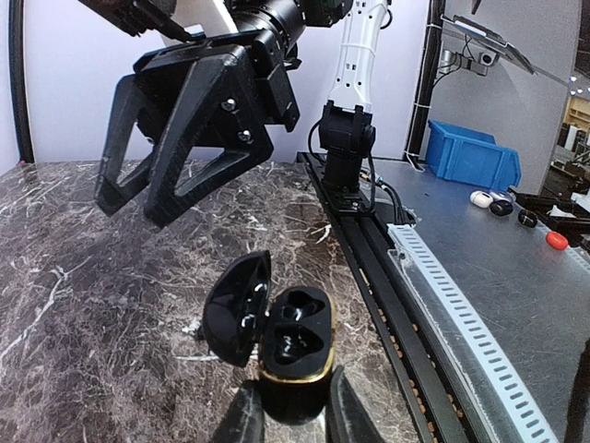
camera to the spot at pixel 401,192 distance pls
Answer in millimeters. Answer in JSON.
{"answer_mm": 577}

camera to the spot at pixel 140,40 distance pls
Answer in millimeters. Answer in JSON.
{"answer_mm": 564}

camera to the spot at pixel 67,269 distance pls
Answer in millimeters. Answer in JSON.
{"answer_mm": 300}

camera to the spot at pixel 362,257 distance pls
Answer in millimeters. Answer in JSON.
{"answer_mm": 385}

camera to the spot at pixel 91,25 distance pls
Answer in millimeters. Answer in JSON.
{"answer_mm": 523}

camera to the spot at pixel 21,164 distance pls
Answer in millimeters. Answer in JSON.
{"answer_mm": 574}

